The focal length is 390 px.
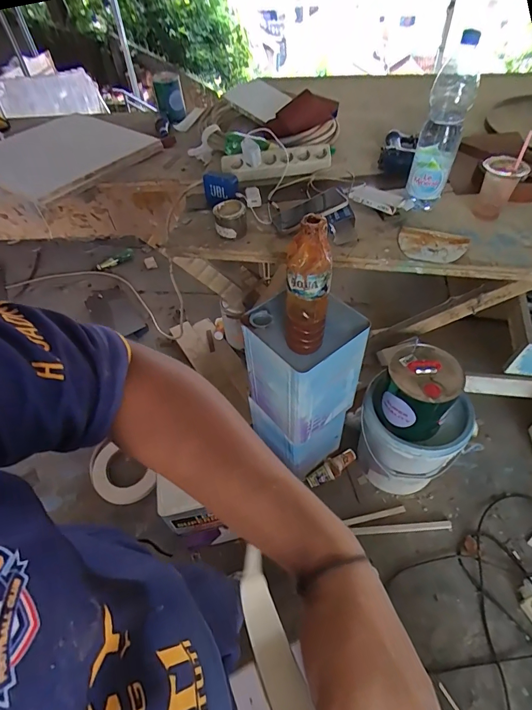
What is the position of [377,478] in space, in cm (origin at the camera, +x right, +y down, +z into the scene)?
(37.8, 41.9, 131.4)

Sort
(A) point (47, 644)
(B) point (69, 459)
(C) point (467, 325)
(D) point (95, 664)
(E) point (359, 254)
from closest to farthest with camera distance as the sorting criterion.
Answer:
(A) point (47, 644) < (D) point (95, 664) < (E) point (359, 254) < (B) point (69, 459) < (C) point (467, 325)

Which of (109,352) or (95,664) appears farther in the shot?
(109,352)

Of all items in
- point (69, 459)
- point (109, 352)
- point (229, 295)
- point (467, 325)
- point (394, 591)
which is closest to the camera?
point (109, 352)

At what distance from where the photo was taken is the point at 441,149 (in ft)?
2.787

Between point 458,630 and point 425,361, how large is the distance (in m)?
0.776

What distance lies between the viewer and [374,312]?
78.53 inches

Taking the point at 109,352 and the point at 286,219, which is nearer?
the point at 109,352

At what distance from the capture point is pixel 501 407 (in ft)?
4.999

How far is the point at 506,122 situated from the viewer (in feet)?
4.436

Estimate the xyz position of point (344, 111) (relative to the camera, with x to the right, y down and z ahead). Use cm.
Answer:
(24.1, -74.7, 119.4)

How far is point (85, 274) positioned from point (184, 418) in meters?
2.163

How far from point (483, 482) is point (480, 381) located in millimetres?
358

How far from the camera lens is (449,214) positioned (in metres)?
0.955

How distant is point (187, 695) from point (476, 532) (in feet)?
4.210

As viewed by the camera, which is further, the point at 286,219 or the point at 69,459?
the point at 69,459

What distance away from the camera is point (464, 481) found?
1.370 meters

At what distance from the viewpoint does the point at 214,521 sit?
1.089 m

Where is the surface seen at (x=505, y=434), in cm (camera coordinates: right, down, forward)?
(91.0, 30.3, 147.6)

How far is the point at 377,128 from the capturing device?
1.166m

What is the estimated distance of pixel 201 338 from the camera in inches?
74.92

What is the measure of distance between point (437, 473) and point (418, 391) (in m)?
0.389

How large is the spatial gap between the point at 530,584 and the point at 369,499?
19.76 inches
